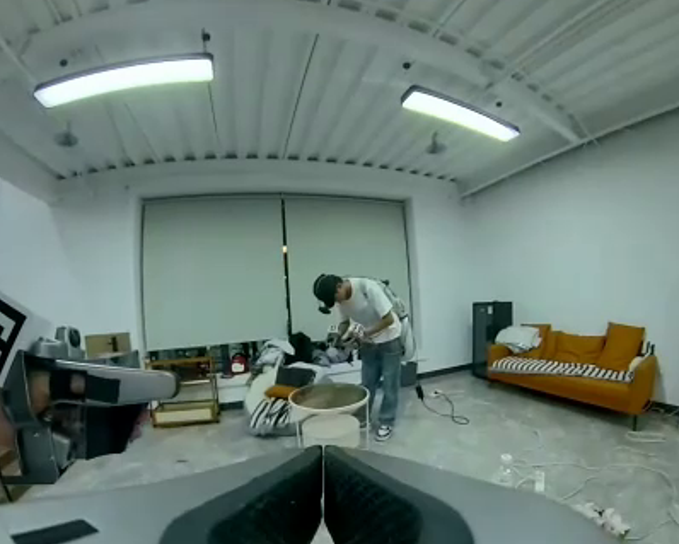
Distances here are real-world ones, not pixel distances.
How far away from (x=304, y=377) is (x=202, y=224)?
2.152 meters

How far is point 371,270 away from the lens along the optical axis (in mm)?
3491

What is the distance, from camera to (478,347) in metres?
3.168

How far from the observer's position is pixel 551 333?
241.6 cm

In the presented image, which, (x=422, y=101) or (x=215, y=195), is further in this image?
(x=215, y=195)

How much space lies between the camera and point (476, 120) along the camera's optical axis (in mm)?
1880

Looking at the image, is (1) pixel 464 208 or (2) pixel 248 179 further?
(1) pixel 464 208

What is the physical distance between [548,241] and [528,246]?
0.954ft

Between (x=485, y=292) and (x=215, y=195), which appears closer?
(x=215, y=195)

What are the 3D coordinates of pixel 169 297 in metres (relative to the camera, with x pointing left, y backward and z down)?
(1.947, -2.630, 0.231)

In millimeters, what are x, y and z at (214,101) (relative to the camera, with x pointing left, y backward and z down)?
(1017, -1922, -1479)

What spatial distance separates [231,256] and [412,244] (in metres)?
2.390

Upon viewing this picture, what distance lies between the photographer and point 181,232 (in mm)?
2798

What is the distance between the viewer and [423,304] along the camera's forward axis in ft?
11.324

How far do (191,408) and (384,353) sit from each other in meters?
1.994

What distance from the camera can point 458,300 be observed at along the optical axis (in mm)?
3634

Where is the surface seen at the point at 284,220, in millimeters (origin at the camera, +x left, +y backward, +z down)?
(686, -3228, -652)

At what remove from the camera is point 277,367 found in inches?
104.11

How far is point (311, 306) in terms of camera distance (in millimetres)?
3170

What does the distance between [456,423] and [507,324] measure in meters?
1.792

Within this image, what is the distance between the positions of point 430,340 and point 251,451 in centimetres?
269.6

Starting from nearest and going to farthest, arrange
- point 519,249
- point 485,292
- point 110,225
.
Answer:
1. point 110,225
2. point 519,249
3. point 485,292

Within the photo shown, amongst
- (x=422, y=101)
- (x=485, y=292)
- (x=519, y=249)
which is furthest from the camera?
(x=485, y=292)
